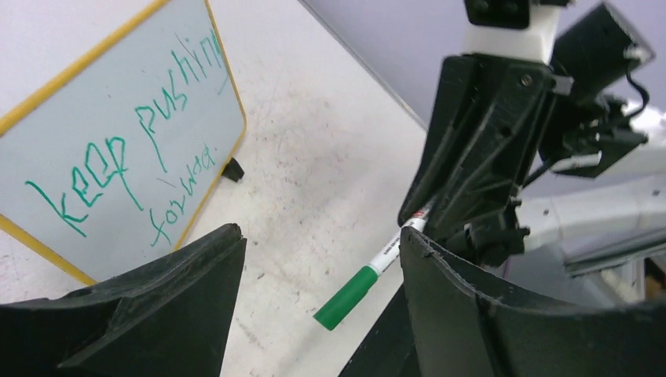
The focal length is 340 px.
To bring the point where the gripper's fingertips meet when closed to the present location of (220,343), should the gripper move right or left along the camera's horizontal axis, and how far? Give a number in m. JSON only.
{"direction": "left", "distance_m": 0.034}

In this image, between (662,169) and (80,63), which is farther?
(662,169)

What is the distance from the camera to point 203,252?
10.5 cm

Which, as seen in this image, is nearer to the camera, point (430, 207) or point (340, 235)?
point (430, 207)

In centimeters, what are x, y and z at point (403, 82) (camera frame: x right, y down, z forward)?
(17.6, -27.0, 82.6)

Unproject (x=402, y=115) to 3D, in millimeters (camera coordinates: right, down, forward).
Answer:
(159, -173, 756)

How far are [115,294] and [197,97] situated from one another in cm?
35.6

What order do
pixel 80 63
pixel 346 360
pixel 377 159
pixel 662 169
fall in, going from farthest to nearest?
pixel 377 159
pixel 346 360
pixel 662 169
pixel 80 63

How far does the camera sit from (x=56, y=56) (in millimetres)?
455

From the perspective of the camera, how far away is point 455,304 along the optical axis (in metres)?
0.08

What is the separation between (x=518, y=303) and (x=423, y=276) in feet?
0.14

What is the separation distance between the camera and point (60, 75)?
0.774 feet

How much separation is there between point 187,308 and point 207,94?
0.36m

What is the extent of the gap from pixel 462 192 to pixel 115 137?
27.8 centimetres

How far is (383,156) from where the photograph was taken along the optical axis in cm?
65.7

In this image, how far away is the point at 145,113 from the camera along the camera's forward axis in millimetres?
314

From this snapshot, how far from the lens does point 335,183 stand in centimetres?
56.9

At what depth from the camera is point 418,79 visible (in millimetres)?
800

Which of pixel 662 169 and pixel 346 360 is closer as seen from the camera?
pixel 662 169

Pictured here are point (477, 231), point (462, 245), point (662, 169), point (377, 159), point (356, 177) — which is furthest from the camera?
point (377, 159)

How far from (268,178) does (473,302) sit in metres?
0.46

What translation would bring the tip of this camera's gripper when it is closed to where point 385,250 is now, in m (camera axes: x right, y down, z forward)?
(0.036, 0.015, 0.043)

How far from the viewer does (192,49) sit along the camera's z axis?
365 mm

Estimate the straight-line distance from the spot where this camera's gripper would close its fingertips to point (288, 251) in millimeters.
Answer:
333

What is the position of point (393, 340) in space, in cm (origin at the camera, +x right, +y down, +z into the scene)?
(8.7, 20.8, 47.8)

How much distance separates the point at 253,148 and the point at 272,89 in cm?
14.3

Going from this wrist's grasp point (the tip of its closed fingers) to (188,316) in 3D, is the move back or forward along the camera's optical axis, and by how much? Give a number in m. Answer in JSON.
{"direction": "back", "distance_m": 0.056}
